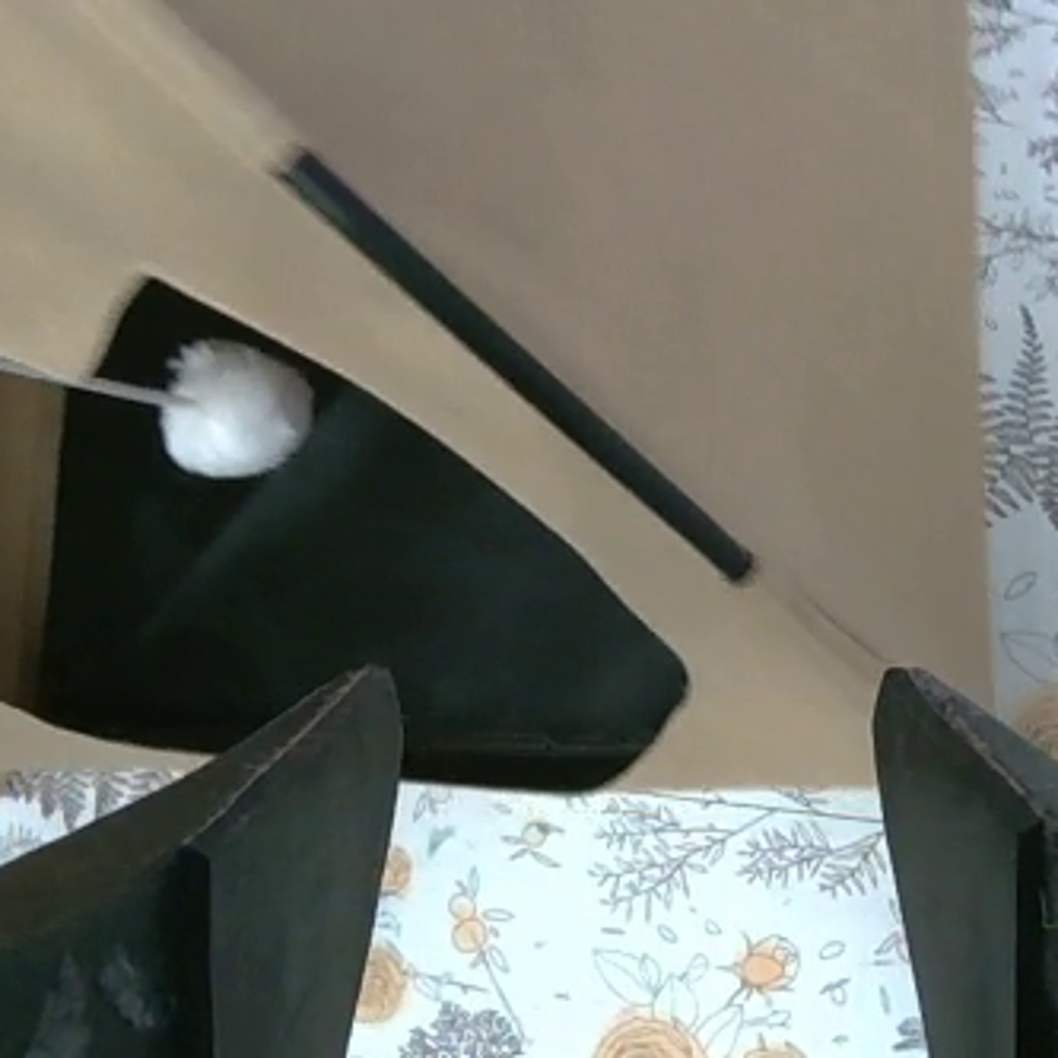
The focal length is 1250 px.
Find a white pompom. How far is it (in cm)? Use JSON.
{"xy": [236, 417], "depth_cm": 33.8}
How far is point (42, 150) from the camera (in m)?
0.201
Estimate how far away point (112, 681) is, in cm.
40.9
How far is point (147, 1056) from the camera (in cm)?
7.8
